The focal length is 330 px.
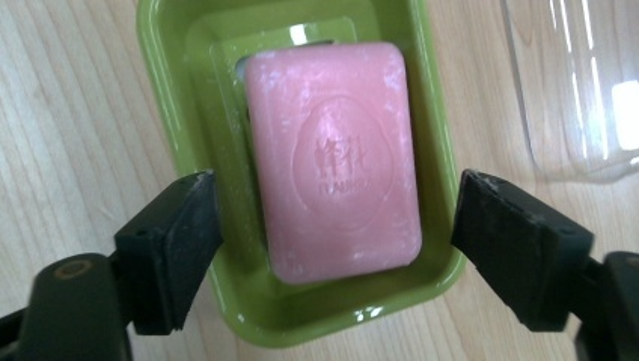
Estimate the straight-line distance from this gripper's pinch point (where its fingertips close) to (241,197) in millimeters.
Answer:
40

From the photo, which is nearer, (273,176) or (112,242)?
(273,176)

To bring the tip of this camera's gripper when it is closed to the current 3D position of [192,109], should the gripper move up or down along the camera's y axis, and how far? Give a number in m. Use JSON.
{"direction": "up", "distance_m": 0.030}

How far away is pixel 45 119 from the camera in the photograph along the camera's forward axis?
0.12m

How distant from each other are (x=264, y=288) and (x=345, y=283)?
0.101 feet

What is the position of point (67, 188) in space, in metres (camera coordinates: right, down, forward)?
(-0.099, 0.003, 0.127)

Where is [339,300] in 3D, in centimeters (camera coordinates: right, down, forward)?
(0.8, 4.4, 11.9)

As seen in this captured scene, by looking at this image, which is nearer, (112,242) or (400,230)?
(400,230)

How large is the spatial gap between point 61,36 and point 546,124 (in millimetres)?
218

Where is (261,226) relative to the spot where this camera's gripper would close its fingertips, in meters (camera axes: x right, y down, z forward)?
(-0.031, 0.011, 0.015)

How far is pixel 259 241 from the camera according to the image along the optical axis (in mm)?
127

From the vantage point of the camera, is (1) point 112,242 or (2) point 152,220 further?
(1) point 112,242

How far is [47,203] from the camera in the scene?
0.13m

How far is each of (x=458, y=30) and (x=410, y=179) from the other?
0.09 meters

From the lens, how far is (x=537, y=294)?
2.56 inches

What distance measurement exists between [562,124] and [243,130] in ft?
0.51

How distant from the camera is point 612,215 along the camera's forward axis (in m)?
0.17

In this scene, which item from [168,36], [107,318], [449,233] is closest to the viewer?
[107,318]

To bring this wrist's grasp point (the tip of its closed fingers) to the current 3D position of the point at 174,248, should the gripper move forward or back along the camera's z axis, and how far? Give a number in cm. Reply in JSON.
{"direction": "back", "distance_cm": 4.7}

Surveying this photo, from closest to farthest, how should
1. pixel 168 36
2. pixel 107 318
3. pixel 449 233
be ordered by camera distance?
pixel 107 318
pixel 168 36
pixel 449 233

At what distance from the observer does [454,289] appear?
0.16m

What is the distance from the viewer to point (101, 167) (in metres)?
0.13

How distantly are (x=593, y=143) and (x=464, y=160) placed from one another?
7.1 centimetres

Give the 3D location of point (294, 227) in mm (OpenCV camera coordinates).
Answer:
(-8, 15, 105)

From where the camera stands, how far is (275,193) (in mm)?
104

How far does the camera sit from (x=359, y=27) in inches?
5.12
